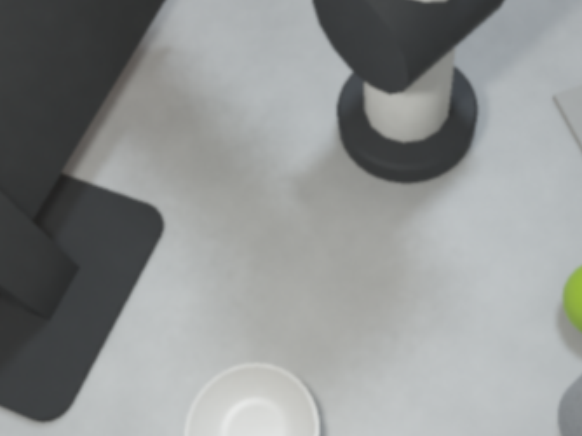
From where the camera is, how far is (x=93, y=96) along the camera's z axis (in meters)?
0.695

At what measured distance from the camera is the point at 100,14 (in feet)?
2.184

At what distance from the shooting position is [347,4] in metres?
0.545

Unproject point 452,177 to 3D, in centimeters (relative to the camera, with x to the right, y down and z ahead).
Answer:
(15.7, -4.0, 71.9)

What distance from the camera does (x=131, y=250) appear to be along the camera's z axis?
71.7 centimetres

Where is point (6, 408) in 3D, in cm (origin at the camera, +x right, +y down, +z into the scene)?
(-24.6, 16.5, 67.0)

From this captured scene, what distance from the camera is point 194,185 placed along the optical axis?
2.461 feet

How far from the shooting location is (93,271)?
71.3 cm

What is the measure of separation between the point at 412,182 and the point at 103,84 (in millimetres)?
301

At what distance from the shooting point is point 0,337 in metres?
0.696

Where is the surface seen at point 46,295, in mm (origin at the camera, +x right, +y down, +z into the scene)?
(-214, 68, 678)

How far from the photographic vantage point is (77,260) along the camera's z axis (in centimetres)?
72.0

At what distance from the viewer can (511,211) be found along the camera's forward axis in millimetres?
696
